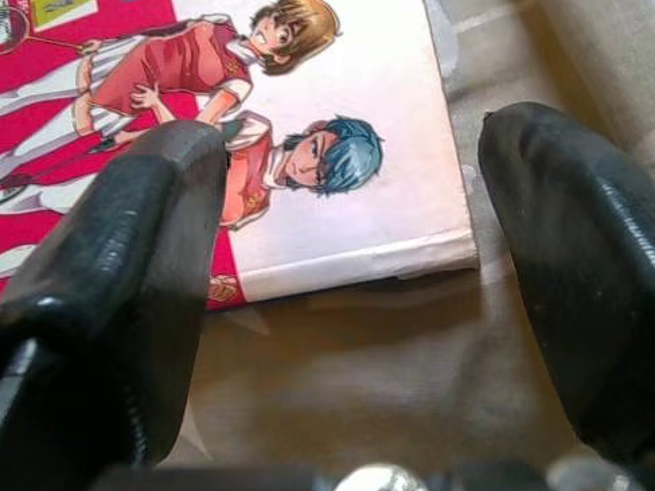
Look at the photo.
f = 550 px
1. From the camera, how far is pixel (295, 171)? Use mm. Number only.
121
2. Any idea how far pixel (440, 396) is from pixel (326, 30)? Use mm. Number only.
89
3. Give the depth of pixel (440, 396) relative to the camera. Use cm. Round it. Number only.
11
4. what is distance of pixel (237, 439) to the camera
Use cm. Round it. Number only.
12
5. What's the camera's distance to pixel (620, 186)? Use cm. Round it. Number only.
6
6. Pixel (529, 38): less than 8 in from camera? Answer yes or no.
Yes
